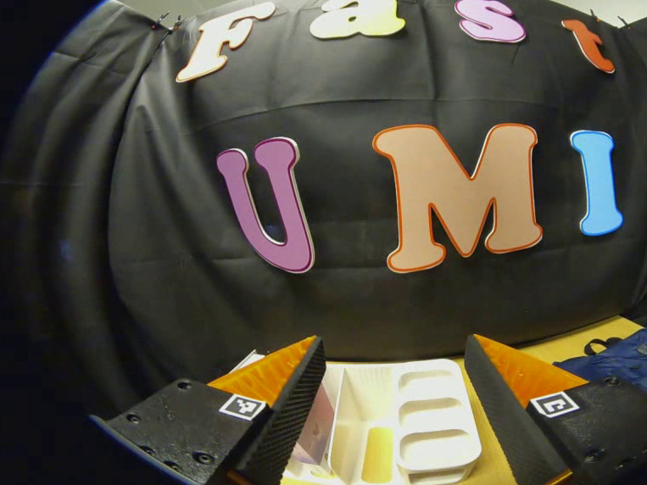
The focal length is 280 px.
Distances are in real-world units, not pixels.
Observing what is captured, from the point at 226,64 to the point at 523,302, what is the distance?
1.033 metres

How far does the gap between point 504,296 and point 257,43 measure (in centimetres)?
96.4

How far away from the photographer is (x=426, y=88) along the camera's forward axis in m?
0.432

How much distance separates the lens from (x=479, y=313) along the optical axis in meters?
0.512

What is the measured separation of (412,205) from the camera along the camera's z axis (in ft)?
1.608

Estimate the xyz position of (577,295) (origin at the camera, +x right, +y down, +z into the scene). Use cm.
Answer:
(62.5, 17.6, 45.0)

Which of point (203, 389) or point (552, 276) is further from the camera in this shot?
point (552, 276)

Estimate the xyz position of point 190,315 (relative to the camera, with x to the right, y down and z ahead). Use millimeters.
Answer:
(-379, 228, 665)

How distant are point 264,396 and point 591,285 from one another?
0.778 m

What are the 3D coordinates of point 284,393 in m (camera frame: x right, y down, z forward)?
(-0.020, 0.067, 0.092)

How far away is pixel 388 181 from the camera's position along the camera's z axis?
1.636 ft

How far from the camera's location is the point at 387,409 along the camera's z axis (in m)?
0.438

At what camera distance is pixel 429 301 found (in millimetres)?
532

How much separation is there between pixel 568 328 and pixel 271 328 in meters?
0.794

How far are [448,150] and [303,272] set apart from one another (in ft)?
1.368

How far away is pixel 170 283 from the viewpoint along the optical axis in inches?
25.76

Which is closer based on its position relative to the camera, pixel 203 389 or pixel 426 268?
pixel 203 389

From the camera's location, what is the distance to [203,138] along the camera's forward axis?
0.612 meters

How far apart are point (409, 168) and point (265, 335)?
565 millimetres

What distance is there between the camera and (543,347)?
0.497m
